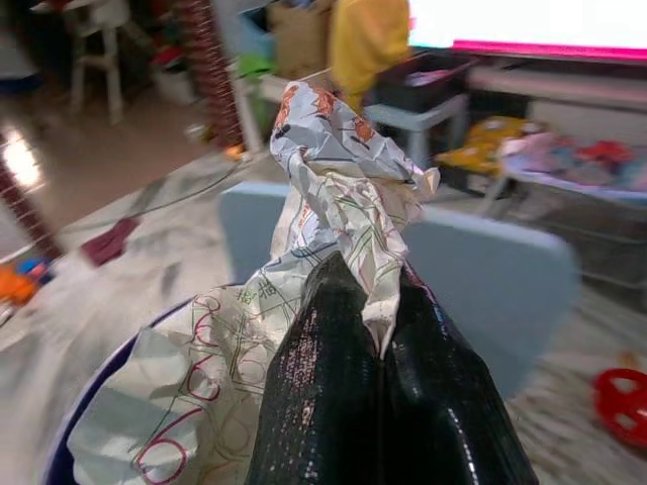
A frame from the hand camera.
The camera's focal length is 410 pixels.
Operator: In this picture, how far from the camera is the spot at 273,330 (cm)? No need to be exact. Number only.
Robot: 10
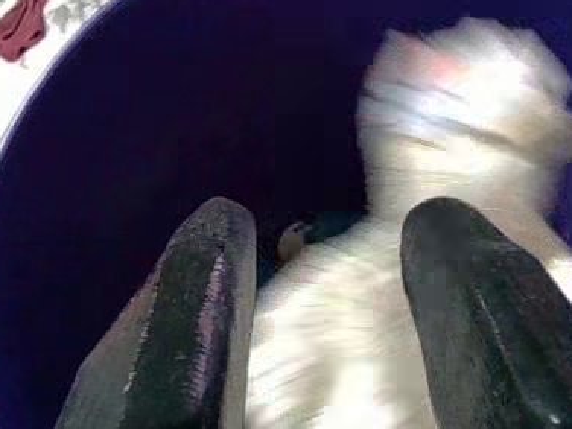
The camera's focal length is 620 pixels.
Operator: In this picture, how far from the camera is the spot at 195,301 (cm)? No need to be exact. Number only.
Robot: 7
